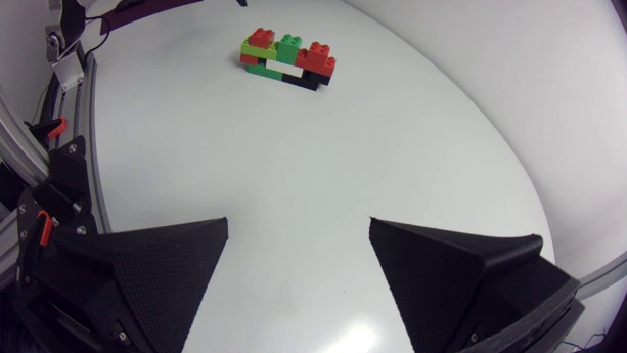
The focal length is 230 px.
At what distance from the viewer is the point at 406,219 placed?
0.302 metres

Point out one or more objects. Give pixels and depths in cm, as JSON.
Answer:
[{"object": "bricks", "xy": [288, 57], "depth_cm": 33.4}]

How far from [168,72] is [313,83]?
0.878 feet

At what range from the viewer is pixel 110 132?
9.66 inches

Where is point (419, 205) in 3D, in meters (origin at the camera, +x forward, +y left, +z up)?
(0.321, -0.159, -0.044)

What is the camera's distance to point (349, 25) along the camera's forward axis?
0.596m

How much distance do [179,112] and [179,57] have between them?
15.9 cm

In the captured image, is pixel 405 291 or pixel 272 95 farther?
pixel 272 95

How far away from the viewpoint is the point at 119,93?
28.1 centimetres

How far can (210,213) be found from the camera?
0.791 ft

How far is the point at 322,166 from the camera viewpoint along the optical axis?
0.310 meters

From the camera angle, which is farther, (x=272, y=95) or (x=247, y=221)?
(x=272, y=95)

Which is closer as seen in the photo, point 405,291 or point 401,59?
point 405,291

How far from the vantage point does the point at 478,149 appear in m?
0.445

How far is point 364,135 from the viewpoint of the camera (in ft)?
1.180

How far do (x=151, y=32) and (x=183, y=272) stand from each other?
2.002 ft

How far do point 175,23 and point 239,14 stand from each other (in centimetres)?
17.7

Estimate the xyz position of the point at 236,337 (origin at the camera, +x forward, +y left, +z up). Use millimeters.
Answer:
(185, 74, -163)
